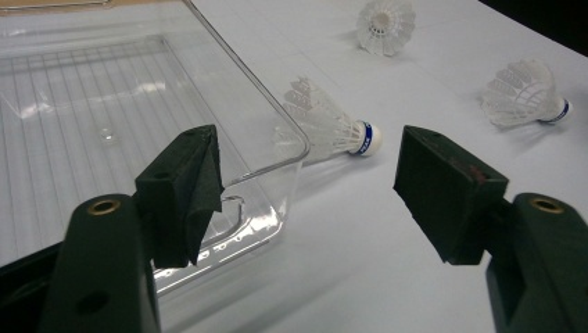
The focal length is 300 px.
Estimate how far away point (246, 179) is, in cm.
10.9
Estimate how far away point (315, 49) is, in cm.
33.8
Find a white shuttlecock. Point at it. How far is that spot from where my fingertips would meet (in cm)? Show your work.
Where the fingertips would meet: at (307, 153), depth ≈ 10.8 cm
White shuttlecock: at (522, 99), depth ≈ 30.9 cm
Ahead = object depth − fingertip depth = 30.9 − 10.8 = 20.1 cm
Right of the fingertips ≈ 23.1 cm
Down from the fingertips ≈ -6.5 cm
Total distance = √(ahead² + right² + down²) = √(20.1² + 23.1² + (-6.5)²) = 31.3 cm
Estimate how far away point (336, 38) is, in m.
0.36
